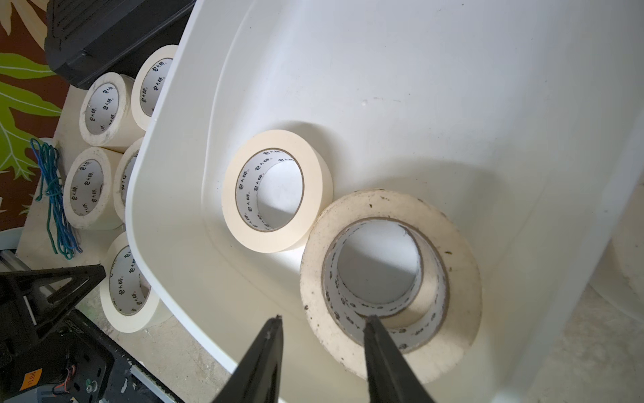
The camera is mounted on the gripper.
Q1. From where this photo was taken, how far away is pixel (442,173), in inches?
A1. Around 8.3 inches.

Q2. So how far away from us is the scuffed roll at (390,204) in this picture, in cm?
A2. Looks like 15.1 centimetres.

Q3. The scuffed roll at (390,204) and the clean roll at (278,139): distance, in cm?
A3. It comes to 13.3 centimetres.

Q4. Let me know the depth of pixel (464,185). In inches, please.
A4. Roughly 8.0 inches from the viewpoint.

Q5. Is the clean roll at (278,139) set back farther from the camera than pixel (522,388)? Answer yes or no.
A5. yes

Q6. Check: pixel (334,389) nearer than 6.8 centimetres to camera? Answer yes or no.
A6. no

